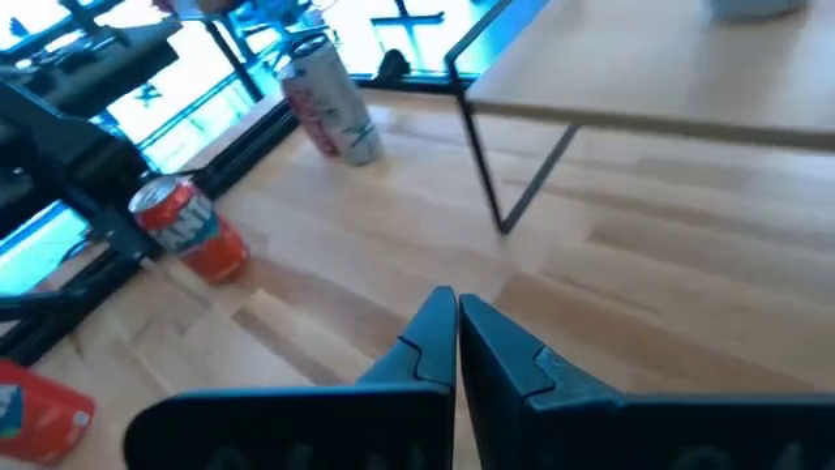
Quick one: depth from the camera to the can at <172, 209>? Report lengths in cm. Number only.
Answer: 41.4
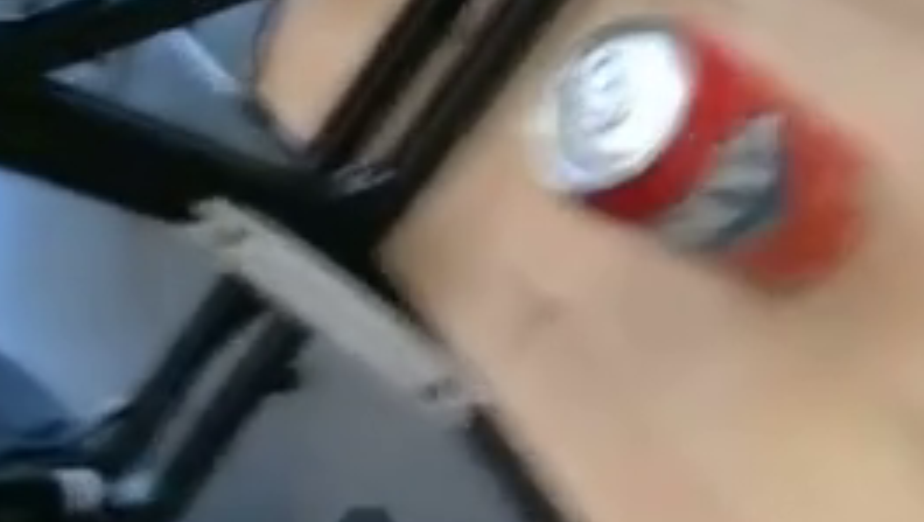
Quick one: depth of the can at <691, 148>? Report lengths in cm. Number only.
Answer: 32.9
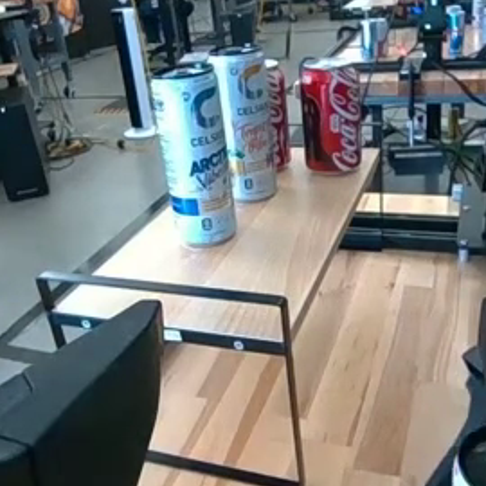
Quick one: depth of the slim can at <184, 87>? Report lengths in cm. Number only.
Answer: 47.4
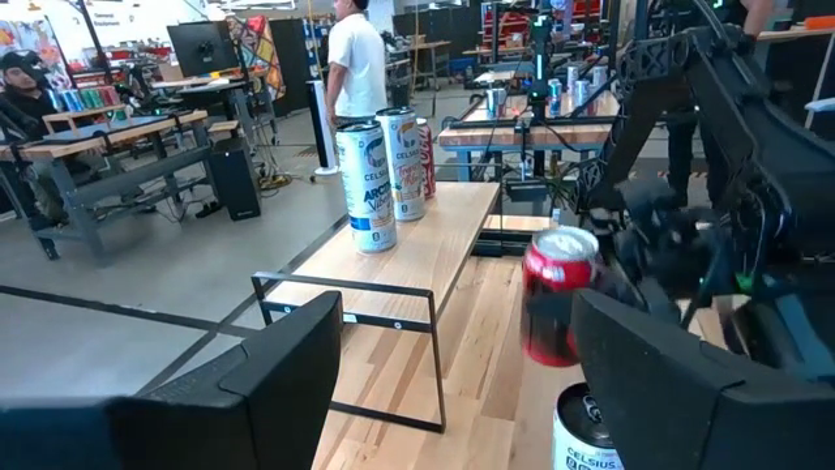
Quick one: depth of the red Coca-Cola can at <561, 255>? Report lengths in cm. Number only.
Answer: 34.8
